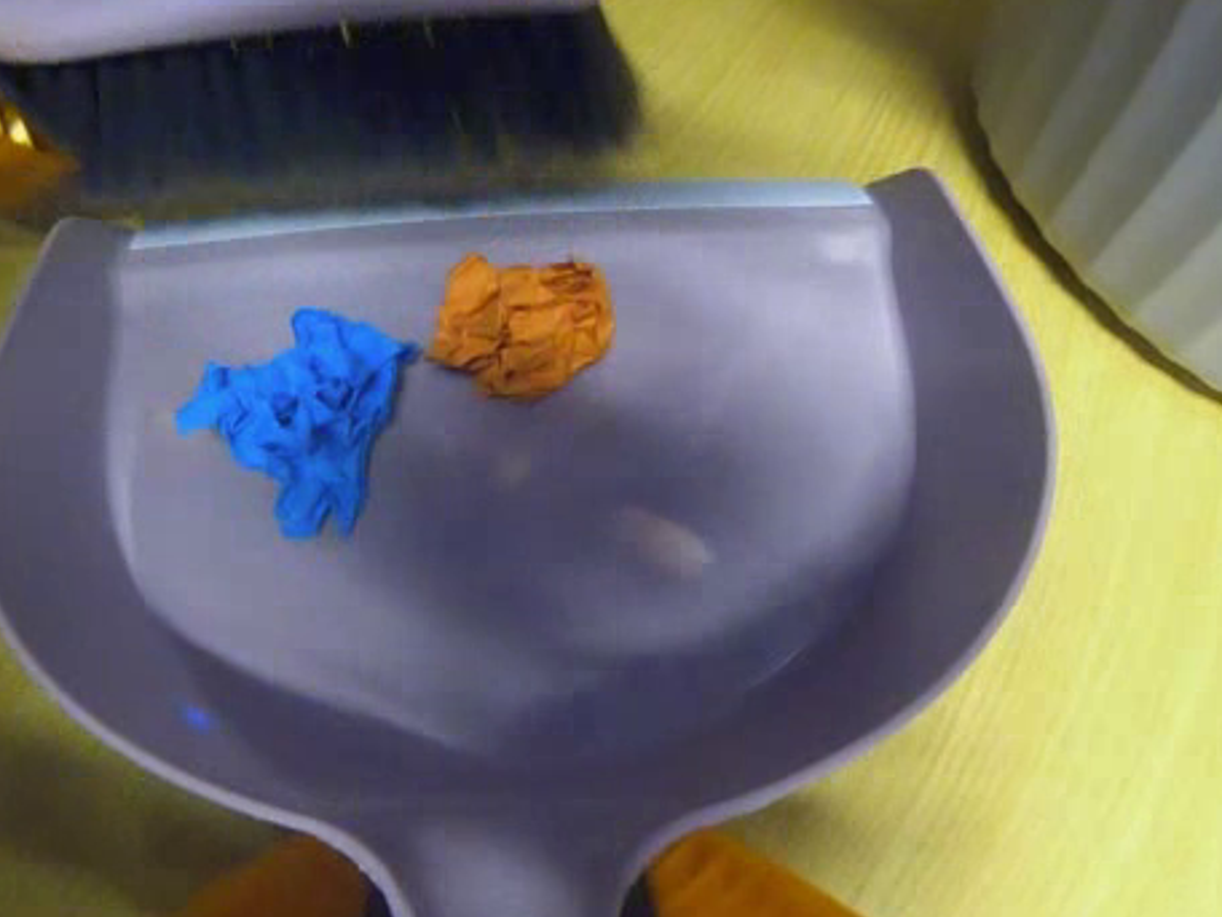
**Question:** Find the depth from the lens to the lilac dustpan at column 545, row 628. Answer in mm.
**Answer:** 152 millimeters.

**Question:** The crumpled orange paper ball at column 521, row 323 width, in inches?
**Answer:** 1.4 inches.

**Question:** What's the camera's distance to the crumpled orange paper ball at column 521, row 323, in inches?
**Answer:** 6.7 inches.

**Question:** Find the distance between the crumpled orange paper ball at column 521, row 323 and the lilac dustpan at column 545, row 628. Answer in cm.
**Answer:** 6.8 centimeters.

